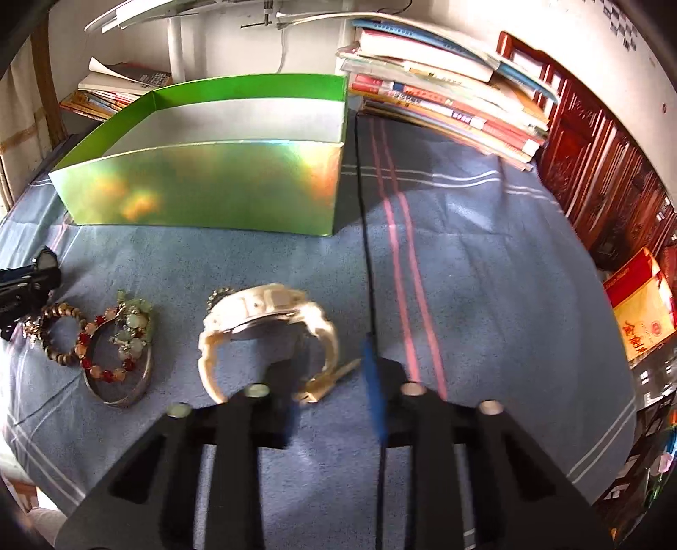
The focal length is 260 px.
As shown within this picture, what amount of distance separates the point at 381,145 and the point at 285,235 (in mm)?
176

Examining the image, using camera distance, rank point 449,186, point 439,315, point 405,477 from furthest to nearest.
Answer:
point 449,186 → point 439,315 → point 405,477

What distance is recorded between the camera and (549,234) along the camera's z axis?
0.224 m

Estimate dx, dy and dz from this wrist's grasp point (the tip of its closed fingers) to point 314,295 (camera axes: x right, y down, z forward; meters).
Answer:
(-0.013, -0.024, 0.027)

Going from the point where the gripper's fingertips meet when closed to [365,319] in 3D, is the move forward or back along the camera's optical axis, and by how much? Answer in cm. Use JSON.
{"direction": "forward", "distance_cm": 2.0}

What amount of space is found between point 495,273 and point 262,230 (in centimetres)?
18.3

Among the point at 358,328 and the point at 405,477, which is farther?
the point at 358,328

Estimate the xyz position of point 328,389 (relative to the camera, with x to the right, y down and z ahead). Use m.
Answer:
(-0.003, 0.056, 0.120)

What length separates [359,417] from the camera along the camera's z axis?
0.380 ft

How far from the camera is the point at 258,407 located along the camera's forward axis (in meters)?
0.070

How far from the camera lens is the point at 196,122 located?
10.81 inches

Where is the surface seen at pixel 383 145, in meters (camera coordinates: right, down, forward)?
(0.057, -0.150, 0.272)

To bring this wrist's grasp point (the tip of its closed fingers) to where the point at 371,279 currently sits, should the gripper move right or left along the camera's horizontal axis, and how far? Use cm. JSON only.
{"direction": "right", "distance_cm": 2.2}

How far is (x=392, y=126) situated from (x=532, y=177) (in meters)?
0.245

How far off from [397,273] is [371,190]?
0.295ft

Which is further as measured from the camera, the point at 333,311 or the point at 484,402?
the point at 333,311

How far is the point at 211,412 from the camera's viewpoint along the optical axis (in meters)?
0.069

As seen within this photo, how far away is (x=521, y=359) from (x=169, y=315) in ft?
0.763

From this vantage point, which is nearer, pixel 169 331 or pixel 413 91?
pixel 169 331

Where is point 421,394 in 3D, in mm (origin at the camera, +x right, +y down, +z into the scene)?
(28, 38, 74)

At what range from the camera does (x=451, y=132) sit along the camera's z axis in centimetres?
30.2

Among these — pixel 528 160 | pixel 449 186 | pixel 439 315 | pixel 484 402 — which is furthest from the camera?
pixel 528 160

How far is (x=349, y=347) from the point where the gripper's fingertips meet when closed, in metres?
0.012

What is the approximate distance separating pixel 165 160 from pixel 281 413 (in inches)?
6.06

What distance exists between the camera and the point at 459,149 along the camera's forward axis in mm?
276

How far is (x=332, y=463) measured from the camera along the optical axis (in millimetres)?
100

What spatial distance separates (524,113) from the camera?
23.3cm
